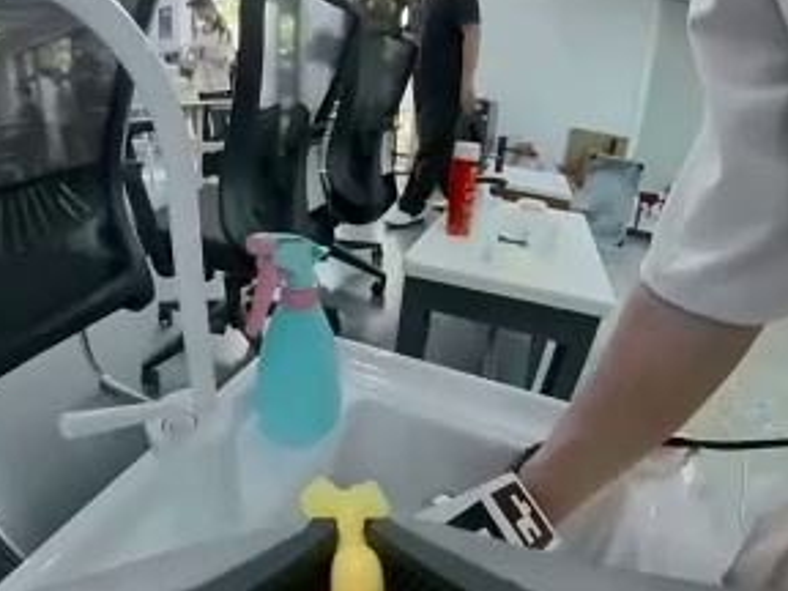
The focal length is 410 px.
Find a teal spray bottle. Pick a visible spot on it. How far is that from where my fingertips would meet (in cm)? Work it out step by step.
Where the fingertips would meet: pixel (367, 509), depth ≈ 11.0 cm
Teal spray bottle: pixel (299, 362), depth ≈ 34.7 cm
Ahead = object depth − fingertip depth = 34.7 − 11.0 = 23.7 cm
Right of the fingertips ≈ -4.2 cm
Down from the fingertips ≈ -1.7 cm
Distance = √(ahead² + right² + down²) = √(23.7² + (-4.2)² + (-1.7)²) = 24.1 cm
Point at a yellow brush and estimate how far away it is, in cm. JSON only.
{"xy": [354, 581], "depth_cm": 9.2}
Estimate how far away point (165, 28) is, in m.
4.477
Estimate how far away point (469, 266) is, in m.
0.786
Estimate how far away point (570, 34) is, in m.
3.146
